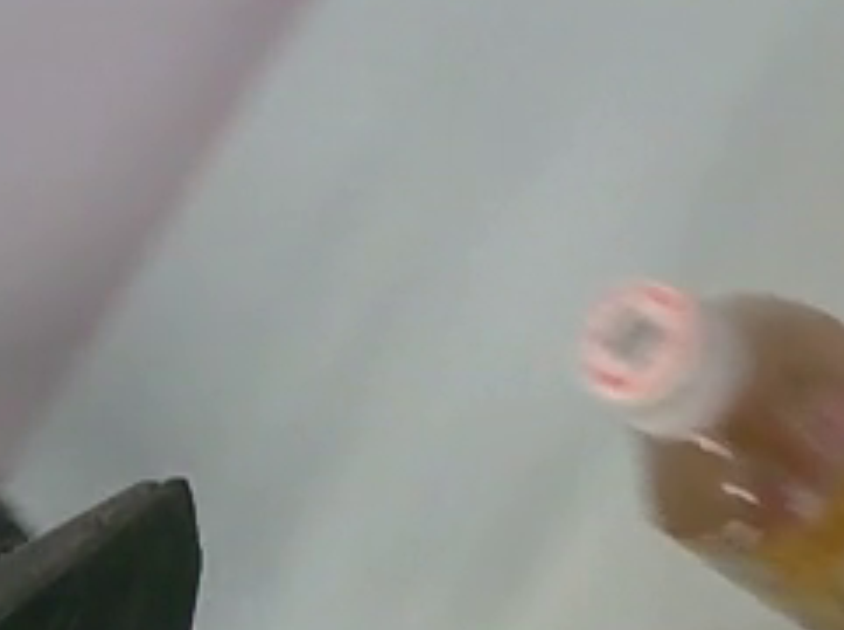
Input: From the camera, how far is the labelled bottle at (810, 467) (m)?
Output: 0.300 m
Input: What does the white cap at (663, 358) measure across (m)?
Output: 0.037 m
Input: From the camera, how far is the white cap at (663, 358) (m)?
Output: 0.282 m
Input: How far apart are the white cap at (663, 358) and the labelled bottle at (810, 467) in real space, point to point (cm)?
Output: 4.4 cm
